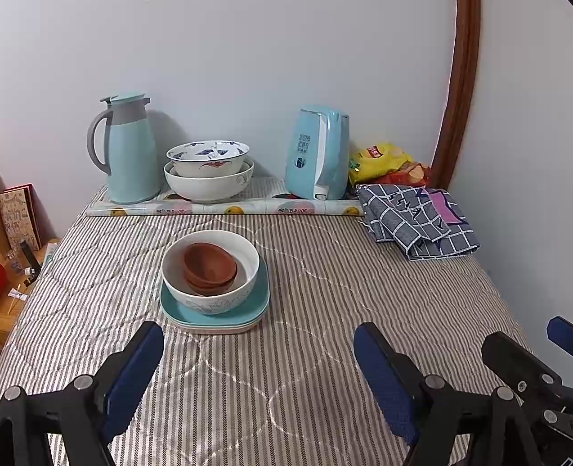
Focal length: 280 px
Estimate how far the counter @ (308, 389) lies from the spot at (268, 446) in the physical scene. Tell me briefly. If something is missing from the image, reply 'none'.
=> Around 82 mm, point to point.
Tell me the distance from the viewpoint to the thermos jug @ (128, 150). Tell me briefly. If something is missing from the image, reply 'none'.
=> Depth: 487 mm.
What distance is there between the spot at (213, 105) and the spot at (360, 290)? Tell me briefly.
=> Roughly 522 mm.
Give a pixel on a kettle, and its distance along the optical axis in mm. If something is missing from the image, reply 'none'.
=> (317, 155), 556 mm
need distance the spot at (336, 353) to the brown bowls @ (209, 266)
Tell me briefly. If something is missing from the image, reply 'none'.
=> About 199 mm apart.
